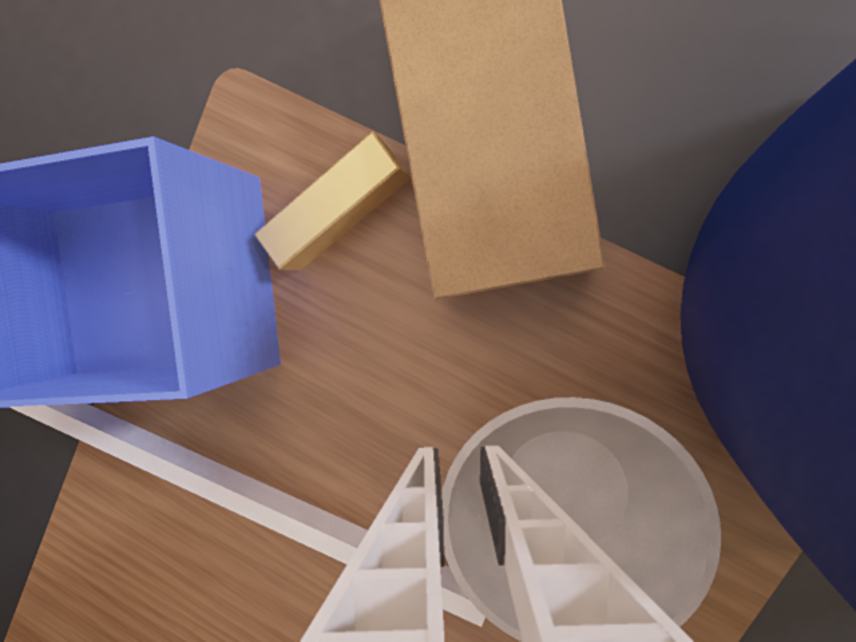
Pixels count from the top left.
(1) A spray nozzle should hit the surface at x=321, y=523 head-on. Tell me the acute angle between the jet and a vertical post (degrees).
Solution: 89 degrees
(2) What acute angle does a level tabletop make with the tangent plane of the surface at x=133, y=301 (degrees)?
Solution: 0 degrees
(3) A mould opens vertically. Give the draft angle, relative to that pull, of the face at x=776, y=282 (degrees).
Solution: 3 degrees
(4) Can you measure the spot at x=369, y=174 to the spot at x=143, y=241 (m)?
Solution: 0.11 meters
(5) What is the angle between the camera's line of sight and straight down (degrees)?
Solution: 12 degrees
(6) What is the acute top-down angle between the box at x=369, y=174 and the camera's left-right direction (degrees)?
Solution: 37 degrees
